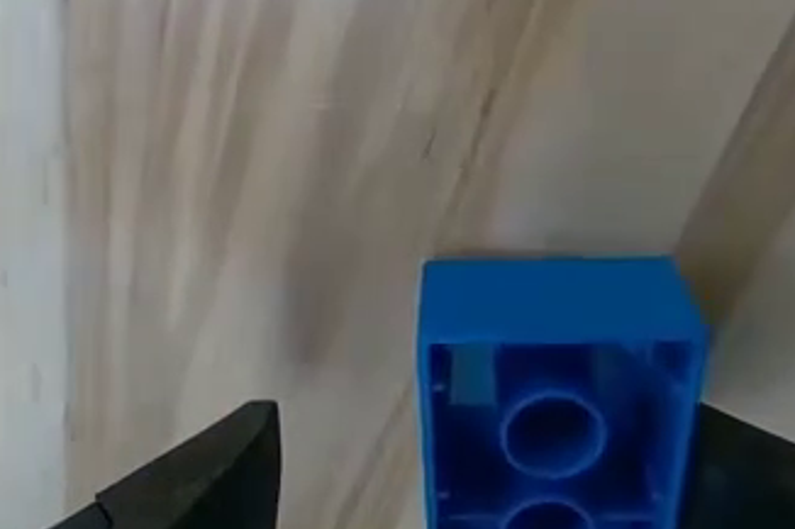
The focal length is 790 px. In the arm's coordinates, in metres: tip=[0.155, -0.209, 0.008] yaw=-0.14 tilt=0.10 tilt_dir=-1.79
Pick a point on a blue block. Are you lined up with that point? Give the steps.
Blue block: at (564, 340)
Spot straight below the gripper: (468, 441)
Offset right in the picture ≈ 0.010 m
Offset up in the picture ≈ 0.020 m
Picture right, in the arm's axes = (cos(yaw), sin(yaw)) = (cos(-0.14), sin(-0.14)) = (0.990, -0.140)
Picture up, in the arm's axes = (-sin(yaw), cos(yaw)) = (0.140, 0.990)
Move = offset right * picture right + offset up * picture up = 0.010 * (0.990, -0.140) + 0.020 * (0.140, 0.990) = (0.013, 0.018) m
New position = tip + move = (0.155, -0.209) + (0.013, 0.018) = (0.168, -0.191) m
Distance to move = sqrt(0.013^2 + 0.018^2) = 0.022 m
Lined up (within 0.02 m)? 0.022 >= 0.02, so no
